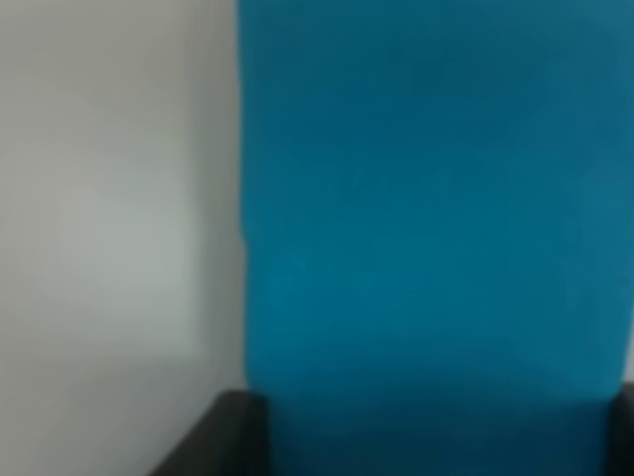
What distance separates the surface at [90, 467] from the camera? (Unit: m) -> 0.140 m
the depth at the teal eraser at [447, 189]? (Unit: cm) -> 12.7 cm
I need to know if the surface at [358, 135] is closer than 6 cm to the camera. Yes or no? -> no
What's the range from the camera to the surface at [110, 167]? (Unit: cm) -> 13.1 cm
